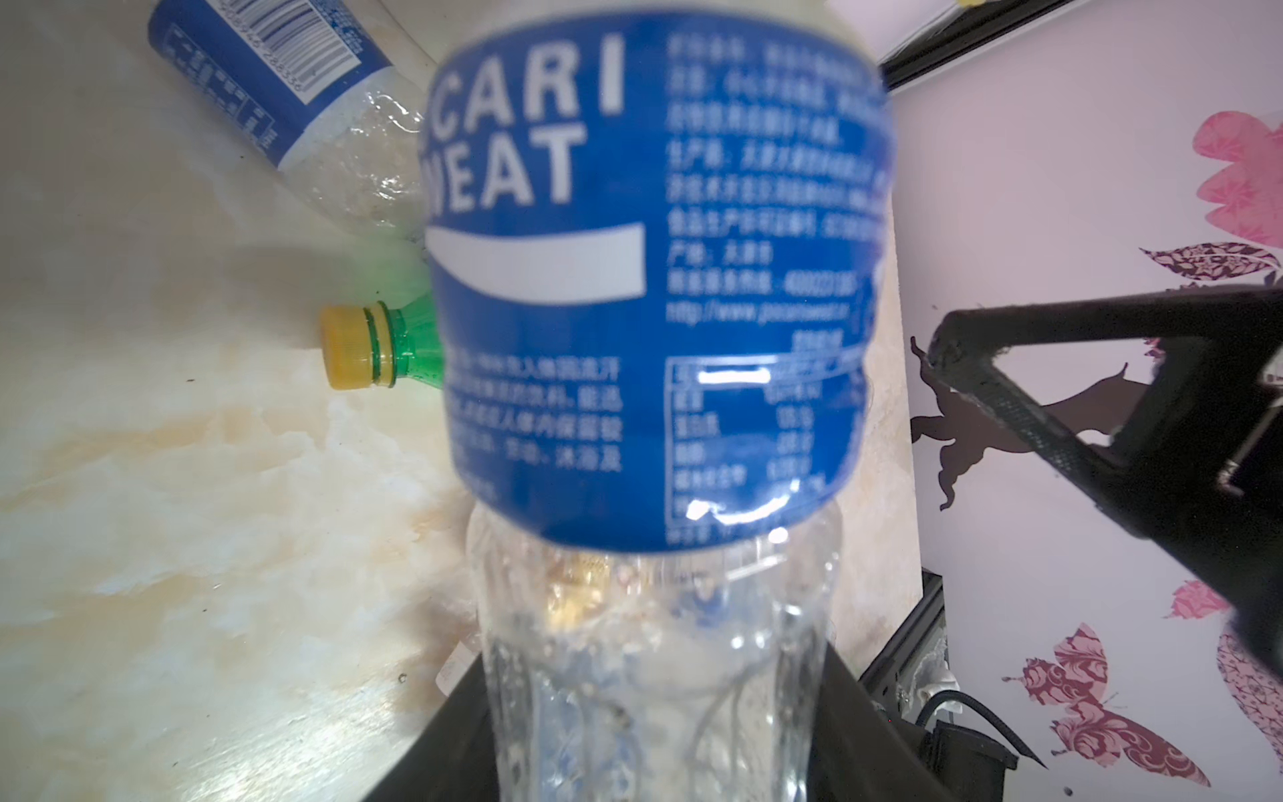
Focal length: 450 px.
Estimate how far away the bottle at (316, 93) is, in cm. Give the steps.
True size ≈ 5.3 cm
Opposite edges: (259, 150), (371, 41)
Apparent size = √((371 - 259)² + (150 - 41)²) = 156 px
Depth = focal length × true size / apparent size = 450 × 5.3 / 156 = 15.3 cm
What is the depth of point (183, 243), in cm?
16.2
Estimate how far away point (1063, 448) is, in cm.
12.7
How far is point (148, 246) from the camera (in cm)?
15.7
